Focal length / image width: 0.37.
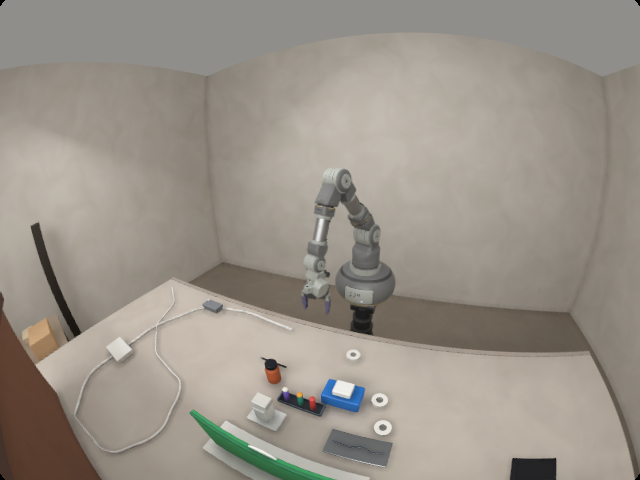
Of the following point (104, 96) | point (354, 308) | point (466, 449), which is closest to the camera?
point (466, 449)

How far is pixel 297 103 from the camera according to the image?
2.412 m

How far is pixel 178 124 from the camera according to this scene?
8.254 ft

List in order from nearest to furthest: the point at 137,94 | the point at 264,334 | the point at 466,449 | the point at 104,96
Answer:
the point at 466,449 < the point at 264,334 < the point at 104,96 < the point at 137,94

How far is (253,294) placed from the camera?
2840 mm

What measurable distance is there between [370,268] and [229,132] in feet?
9.119

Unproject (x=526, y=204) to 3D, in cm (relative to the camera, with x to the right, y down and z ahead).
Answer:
(214.2, -36.8, 180.7)

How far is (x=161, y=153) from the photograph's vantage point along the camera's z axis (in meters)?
2.386

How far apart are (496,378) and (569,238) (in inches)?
91.04

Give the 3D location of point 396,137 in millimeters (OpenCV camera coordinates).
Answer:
(767, -1028, 2162)

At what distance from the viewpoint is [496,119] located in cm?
168.0

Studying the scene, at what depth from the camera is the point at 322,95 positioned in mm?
2279

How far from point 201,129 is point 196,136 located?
14.6 centimetres

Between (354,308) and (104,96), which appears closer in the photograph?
(354,308)

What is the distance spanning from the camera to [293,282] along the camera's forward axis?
3119 mm

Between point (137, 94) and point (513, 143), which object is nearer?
point (513, 143)

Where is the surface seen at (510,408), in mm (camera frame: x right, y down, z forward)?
(773, 683, 572)

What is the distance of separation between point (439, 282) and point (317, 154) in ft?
6.573

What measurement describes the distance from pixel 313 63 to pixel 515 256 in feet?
10.189

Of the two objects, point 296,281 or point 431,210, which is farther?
point 296,281

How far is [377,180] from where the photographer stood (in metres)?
2.390

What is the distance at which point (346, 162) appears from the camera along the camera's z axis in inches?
96.47

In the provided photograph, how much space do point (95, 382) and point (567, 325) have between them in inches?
166.10
